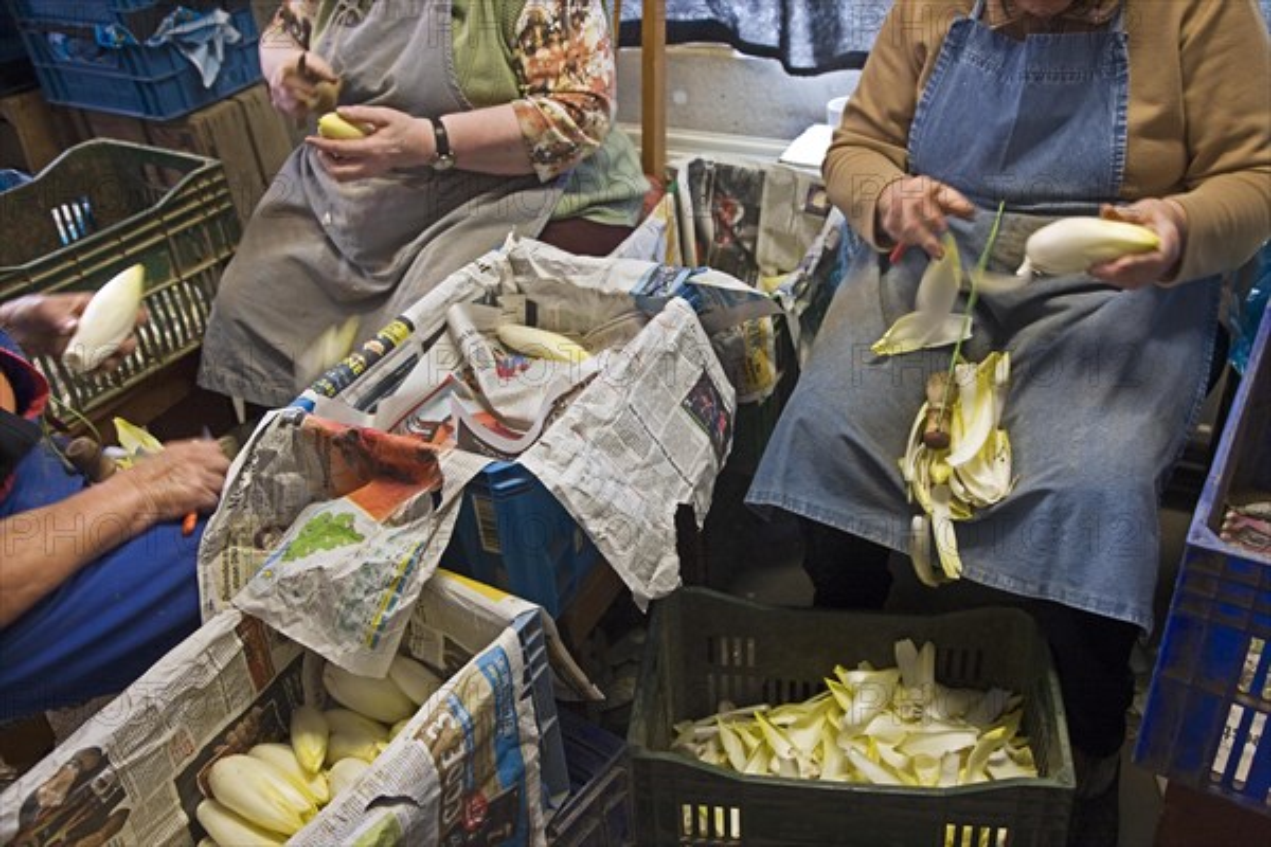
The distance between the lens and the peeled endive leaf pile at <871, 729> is 1.99 metres.
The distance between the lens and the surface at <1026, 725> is 2.03 metres.
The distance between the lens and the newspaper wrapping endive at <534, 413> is 1.96 metres.
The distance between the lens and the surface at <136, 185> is 2.62 metres.
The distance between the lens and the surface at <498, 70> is 2.22 metres.
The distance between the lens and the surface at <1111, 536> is 1.83 metres.
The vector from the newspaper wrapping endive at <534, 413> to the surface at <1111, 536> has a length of 0.62 metres.
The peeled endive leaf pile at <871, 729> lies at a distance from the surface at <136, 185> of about 1.36 metres.
